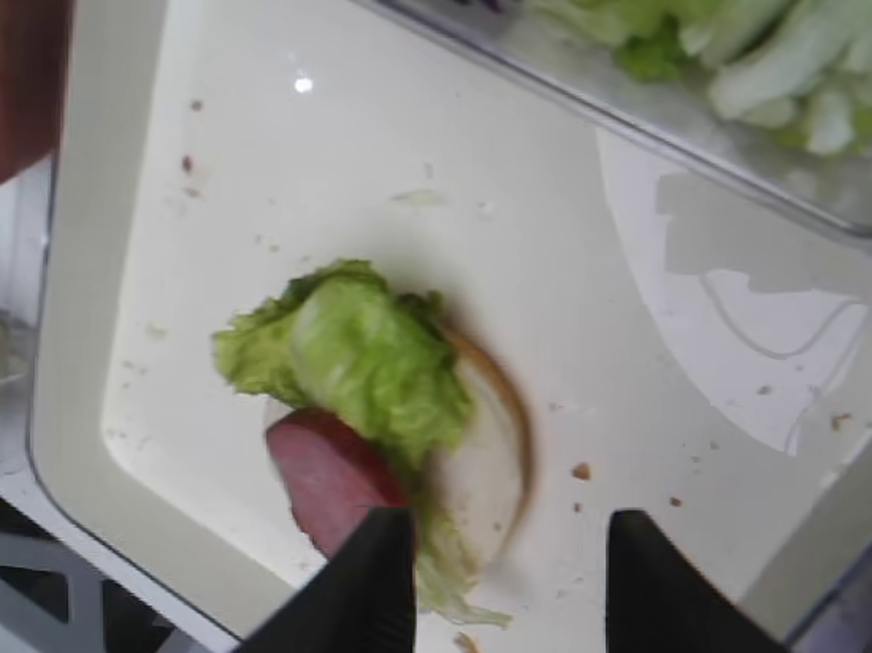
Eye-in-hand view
From the jaws, how far left or right is the meat patty at (336,476) in mm? A rough figure will do. Tell me briefly.
48 mm to the left, approximately.
Along the line the hand is pointing, how far ahead of the fingertips does the meat patty at (336,476) lie in mm? A rough figure will do. Tell me briefly.
Around 91 mm to go.
